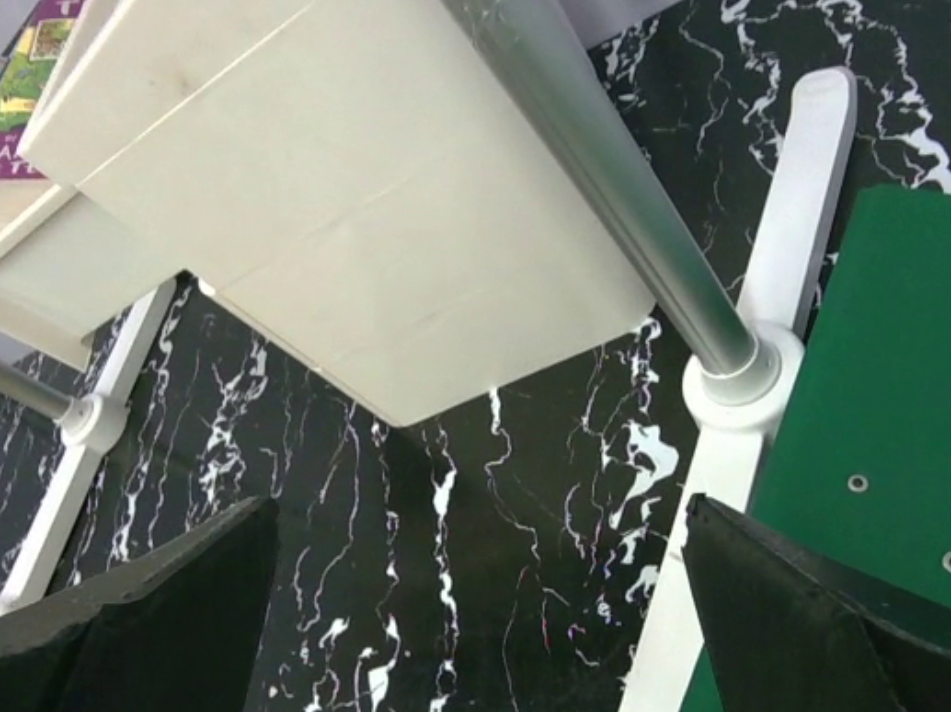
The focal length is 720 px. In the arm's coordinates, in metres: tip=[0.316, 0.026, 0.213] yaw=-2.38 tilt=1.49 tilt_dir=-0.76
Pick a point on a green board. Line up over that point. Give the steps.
Green board: at (928, 394)
Where the gripper would land: (738, 706)
Offset right in the image: about 0.097 m
Offset up in the image: about 0.070 m
Image right, in the arm's axes = (cos(yaw), sin(yaw)) = (cos(-2.38), sin(-2.38)) = (-0.724, -0.690)
Image up, in the arm's axes = (-sin(yaw), cos(yaw)) = (0.690, -0.724)
Move = offset right * image right + offset up * image up = 0.097 * (-0.724, -0.690) + 0.070 * (0.690, -0.724) = (-0.022, -0.118) m
Target = tip + move = (0.316, 0.026) + (-0.022, -0.118) = (0.294, -0.092) m
Distance to move = sqrt((-0.022)^2 + (-0.118)^2) = 0.120 m
Lined up to begin with (within 0.02 m)? 0.120 >= 0.02, so no
